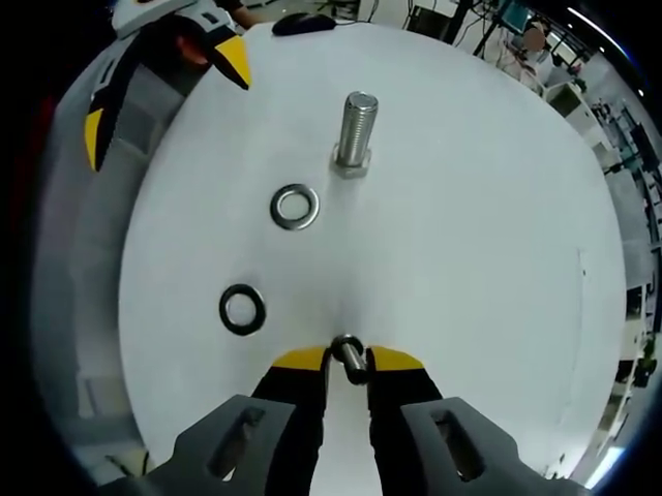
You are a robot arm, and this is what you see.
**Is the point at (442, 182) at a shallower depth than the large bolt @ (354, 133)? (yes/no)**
no

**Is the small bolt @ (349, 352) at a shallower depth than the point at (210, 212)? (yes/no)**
yes

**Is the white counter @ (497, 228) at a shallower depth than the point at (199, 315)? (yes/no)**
no

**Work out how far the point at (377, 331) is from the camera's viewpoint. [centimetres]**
14.0 cm

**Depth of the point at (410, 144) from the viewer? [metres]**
0.174 m

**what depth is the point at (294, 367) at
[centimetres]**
8.1 cm

